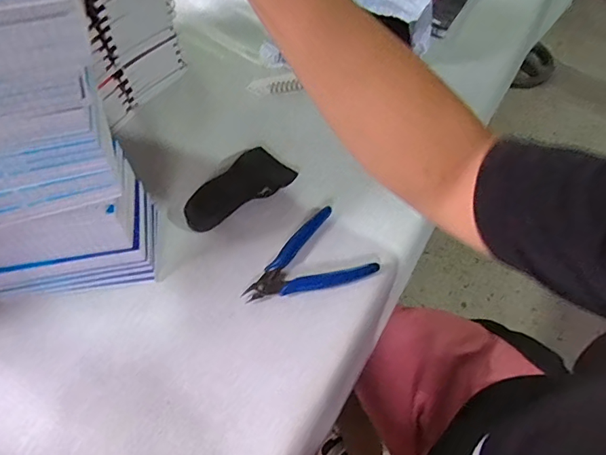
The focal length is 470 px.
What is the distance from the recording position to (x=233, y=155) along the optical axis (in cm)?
50.2

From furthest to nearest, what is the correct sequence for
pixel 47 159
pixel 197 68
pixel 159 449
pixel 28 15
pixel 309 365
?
1. pixel 197 68
2. pixel 309 365
3. pixel 159 449
4. pixel 47 159
5. pixel 28 15

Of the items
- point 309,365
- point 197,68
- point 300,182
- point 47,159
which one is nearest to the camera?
point 47,159

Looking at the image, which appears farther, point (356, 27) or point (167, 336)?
point (167, 336)

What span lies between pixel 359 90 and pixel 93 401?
0.30 meters

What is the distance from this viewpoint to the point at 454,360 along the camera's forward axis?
50.8 centimetres

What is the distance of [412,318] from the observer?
22.68 inches

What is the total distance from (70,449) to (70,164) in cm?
20.5

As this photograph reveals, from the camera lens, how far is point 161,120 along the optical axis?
0.54m

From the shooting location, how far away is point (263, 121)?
1.768 feet

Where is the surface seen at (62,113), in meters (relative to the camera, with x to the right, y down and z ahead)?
(-0.147, -0.070, 0.291)

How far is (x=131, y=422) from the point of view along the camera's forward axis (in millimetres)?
357

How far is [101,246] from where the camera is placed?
389mm

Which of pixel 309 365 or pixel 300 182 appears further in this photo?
pixel 300 182

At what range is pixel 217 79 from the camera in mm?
573

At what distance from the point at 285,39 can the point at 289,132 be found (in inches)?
10.42

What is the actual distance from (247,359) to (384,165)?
0.638ft

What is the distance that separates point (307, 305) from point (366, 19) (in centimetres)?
23.7

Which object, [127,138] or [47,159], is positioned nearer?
[47,159]

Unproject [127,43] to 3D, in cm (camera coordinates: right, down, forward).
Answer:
(-18.3, -19.2, 49.4)

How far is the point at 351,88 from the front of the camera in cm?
27.1

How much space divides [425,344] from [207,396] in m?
0.27

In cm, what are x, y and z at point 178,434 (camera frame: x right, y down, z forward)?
(-9.3, 15.4, 35.2)
